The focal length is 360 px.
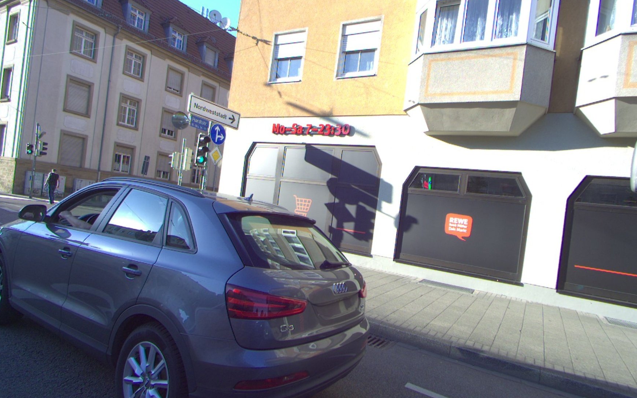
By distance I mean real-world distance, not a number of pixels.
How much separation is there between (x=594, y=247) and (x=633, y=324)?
154cm

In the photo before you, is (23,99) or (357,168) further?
(23,99)

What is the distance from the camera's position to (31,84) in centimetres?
2175

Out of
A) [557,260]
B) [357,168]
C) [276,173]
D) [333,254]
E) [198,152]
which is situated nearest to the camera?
[333,254]

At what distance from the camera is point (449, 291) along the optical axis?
7.95 metres

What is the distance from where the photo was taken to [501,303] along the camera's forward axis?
24.0 feet

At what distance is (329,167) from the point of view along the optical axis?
421 inches

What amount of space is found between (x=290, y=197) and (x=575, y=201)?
7382 mm

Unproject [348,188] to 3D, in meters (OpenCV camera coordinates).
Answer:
(0.88, -0.29, 10.31)

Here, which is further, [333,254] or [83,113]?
[83,113]

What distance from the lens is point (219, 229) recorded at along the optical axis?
2.31 meters

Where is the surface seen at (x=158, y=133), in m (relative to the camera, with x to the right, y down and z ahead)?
(-12.51, -4.92, 28.60)

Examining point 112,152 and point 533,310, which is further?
point 112,152

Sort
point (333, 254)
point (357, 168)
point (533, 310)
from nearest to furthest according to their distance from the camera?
1. point (333, 254)
2. point (533, 310)
3. point (357, 168)

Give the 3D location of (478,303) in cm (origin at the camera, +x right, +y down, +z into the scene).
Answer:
(317, 200, 702)

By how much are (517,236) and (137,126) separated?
2682 centimetres

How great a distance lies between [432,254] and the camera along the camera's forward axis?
29.6ft

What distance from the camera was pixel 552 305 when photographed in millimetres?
7587

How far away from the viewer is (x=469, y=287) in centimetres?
847

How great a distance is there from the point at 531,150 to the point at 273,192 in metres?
7.25

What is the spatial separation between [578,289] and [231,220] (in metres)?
8.08

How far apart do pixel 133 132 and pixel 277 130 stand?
64.7ft

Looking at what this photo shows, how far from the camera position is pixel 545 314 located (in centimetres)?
675
